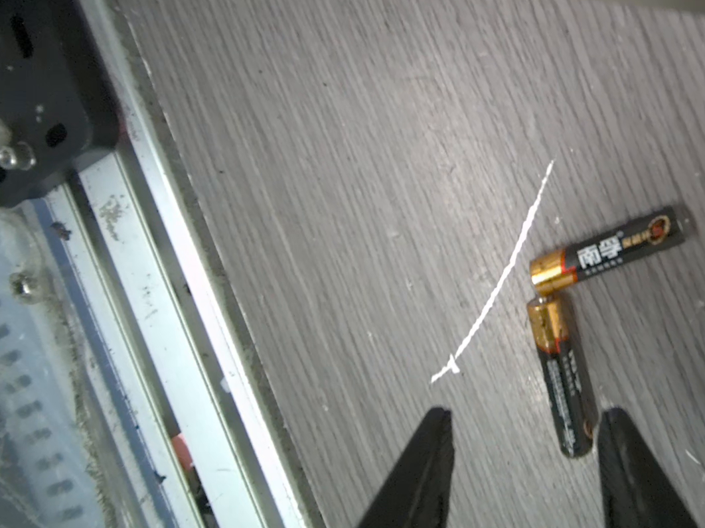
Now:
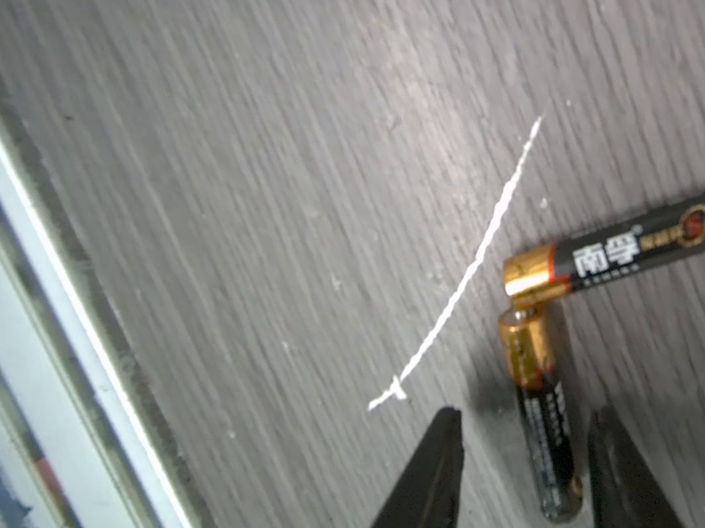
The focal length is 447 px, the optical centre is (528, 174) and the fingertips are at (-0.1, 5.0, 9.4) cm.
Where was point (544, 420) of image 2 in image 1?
[560, 376]
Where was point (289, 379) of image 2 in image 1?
[371, 361]
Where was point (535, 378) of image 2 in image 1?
[553, 344]
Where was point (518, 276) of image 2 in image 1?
[540, 271]
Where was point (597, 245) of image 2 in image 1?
[593, 245]
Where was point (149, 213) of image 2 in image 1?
[274, 238]
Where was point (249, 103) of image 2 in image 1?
[350, 157]
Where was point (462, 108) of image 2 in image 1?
[499, 156]
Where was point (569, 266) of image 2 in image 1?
[575, 261]
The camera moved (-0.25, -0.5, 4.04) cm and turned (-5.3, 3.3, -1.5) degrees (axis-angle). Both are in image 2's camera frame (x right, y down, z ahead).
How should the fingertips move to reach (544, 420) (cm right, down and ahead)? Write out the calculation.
Match in image 1: (560, 376)
Lens distortion: small
Corrected for the turn = (560, 376) rotated by (5.3, -3.3, 1.5) degrees = (529, 328)
Shift in y = 328 − 420 = -92 px
Pixels from centre = 328 − 174 = 154 px
Depth = (focal length × move down − pixels from centre × move ahead) ÷ shift = (447 × (-0.5) − 154 × 4.04) ÷ (-92) = (-223.5 − 622.16) ÷ (-92) = -845.66 ÷ (-92) = 9.2 cm
Right of the camera ≈ 0.3 cm
Down from the camera ≈ 4.7 cm
Offset = (right, down, depth) − fingertips = (0.3, 4.7, 9.2) − (-0.1, 5.0, 9.4) = (0.4, -0.3, -0.2) cm
Between the fingers? yes
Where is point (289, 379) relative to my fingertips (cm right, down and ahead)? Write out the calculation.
Match in image 1: (371, 361)
Lens distortion: small
Corrected for the turn = (371, 361) rotated by (5.3, -3.3, 1.5) degrees = (343, 313)
Shift in y = 313 − 379 = -66 px
Pixels from centre = 313 − 174 = 139 px
Depth = (focal length × move down − pixels from centre × move ahead) ÷ shift = (447 × (-0.5) − 139 × 4.04) ÷ (-66) = (-223.5 − 561.56) ÷ (-66) = -785.06 ÷ (-66) = 11.9 cm
Right of the camera ≈ -6.3 cm
Down from the camera ≈ 5.1 cm
Offset = (right, down, depth) − fingertips = (-6.3, 5.1, 11.9) − (-0.1, 5.0, 9.4) = (-6.2, 0.1, 2.5) cm
Between the fingers? no
